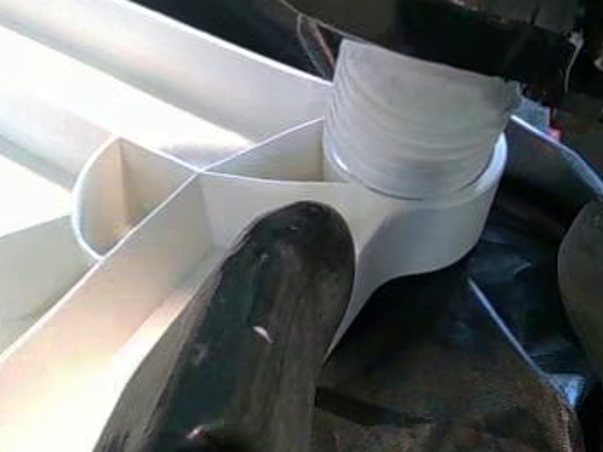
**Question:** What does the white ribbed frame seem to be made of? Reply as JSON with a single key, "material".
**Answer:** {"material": "plastic"}

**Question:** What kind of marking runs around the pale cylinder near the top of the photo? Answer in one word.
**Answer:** Ridges

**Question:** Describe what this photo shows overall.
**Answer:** A close-up shows a white frame with thin raised ribs and a round socket holding a pale, ridged cylinder. A dark, rounded finger-like shape reaches up from the bottom, and another dark shape shows at the right edge. Shiny black material lies behind and beneath the white part.

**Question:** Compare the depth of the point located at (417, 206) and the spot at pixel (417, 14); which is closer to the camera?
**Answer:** spot at pixel (417, 14)

